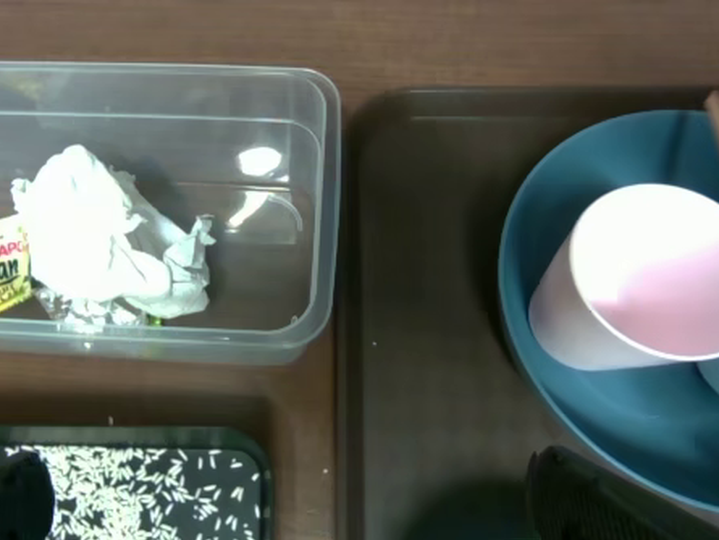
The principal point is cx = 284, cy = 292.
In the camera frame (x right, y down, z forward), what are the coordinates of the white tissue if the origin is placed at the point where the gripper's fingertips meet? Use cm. (-8.3, -5.3, 15.8)
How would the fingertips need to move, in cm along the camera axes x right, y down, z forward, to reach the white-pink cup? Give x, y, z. (18.5, -3.1, 16.4)
